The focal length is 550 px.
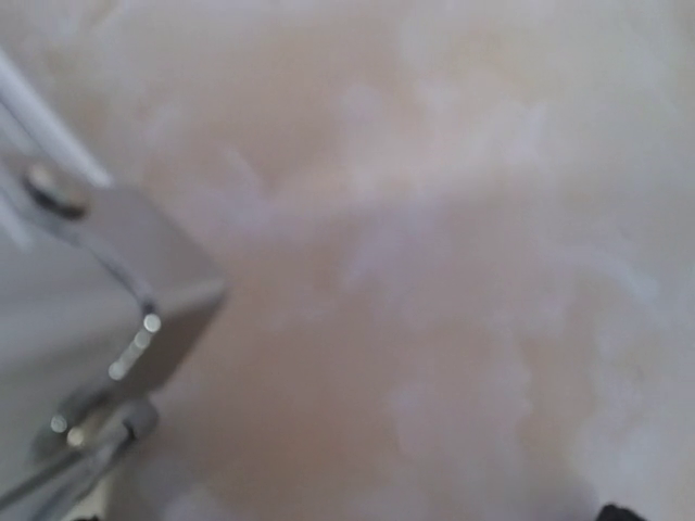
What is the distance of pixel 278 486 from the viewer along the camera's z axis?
0.319ft

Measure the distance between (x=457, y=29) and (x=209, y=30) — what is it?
0.050 metres

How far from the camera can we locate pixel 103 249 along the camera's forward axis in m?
0.094

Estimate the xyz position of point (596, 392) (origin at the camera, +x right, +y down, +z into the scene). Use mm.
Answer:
(48, 25, 98)

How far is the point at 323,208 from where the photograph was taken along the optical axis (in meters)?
0.102

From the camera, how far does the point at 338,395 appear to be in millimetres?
99

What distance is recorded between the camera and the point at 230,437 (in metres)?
0.098

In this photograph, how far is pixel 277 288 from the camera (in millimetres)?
100

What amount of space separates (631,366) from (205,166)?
9.0 centimetres

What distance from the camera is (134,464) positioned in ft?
0.320

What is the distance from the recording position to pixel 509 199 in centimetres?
10.1

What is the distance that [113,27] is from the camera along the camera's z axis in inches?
4.17

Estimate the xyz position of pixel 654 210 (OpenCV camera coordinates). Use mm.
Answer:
(62, -10, 101)

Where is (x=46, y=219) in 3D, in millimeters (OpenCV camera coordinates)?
(-55, -8, 95)

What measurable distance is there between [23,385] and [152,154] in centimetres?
4.9

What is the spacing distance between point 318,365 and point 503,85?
0.064m
